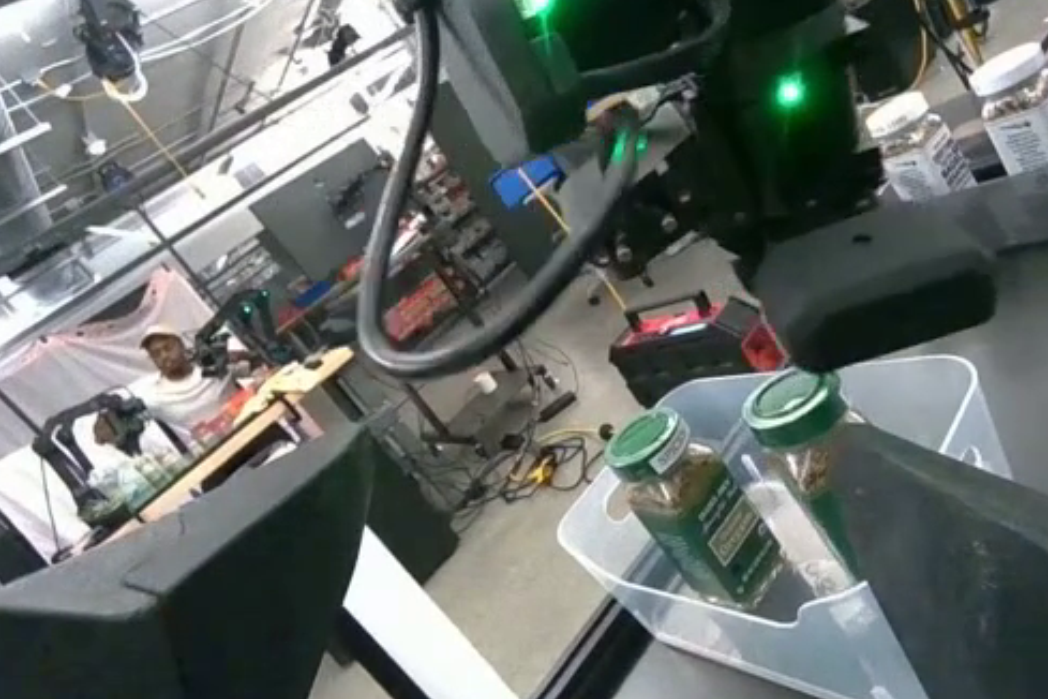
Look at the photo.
What's the real length of the green-lidded jar at pixel (686, 496), longest dimension? Measure in centimeters.
=> Roughly 11.3 centimetres
Does a 2 centimetres opening suffice to grasp the green-lidded jar at pixel (686, 496) across its width?
=> No
